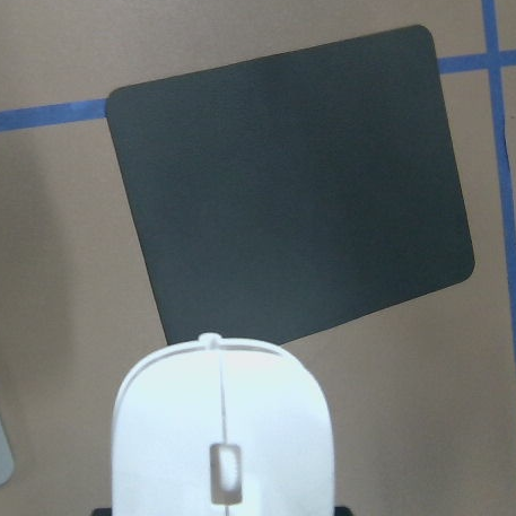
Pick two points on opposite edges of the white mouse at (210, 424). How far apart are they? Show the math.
Physical size ≈ 5.4 cm
Edge pixels: (113, 424), (330, 424)
Apparent size = 330 - 113 = 217 px
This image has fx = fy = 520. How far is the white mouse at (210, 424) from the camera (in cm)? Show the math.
Distance = focal length · physical size / apparent size = 520 · 5.4 / 217 = 12.9 cm
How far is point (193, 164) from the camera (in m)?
0.29
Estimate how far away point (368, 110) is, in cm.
31.6
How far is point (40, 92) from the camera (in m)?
0.27
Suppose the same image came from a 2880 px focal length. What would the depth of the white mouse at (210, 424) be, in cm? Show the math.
Distance = focal length · physical size / apparent size = 2880 · 5.4 / 217 = 71.7 cm
